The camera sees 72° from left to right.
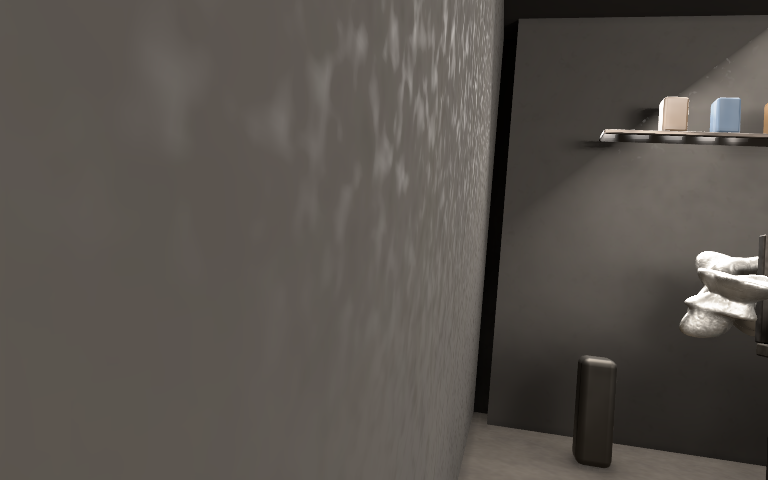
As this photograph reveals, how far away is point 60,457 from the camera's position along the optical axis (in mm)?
154

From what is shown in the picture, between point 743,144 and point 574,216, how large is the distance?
102.9cm

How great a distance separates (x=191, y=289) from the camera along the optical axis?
0.21m

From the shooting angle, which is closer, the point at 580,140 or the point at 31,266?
the point at 31,266

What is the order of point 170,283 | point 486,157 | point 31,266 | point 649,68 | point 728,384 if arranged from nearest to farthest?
point 31,266
point 170,283
point 486,157
point 728,384
point 649,68

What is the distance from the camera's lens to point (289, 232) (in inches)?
11.99

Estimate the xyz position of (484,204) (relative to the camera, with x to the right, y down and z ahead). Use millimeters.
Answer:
(543, -192, 2868)

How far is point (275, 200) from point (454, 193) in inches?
38.12

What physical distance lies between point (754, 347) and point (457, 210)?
2.77m

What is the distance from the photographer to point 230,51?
227 mm

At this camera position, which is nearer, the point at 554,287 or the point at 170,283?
the point at 170,283

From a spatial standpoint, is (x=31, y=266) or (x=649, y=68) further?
(x=649, y=68)

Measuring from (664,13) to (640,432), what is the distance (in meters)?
2.61

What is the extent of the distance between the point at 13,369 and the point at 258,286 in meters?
0.14

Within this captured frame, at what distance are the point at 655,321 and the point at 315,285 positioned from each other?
11.107 feet

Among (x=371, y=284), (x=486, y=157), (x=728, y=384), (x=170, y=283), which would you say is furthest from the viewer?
(x=728, y=384)

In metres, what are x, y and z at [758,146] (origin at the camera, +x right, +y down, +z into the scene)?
(2.221, -0.554, 3.149)

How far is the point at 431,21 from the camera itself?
72.8 centimetres

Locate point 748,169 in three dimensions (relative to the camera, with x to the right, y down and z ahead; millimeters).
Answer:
(2206, -427, 3214)

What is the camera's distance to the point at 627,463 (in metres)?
2.85

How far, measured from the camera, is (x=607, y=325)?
3.30 m

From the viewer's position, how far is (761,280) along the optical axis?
7.183 feet

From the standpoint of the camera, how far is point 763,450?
3.06 meters
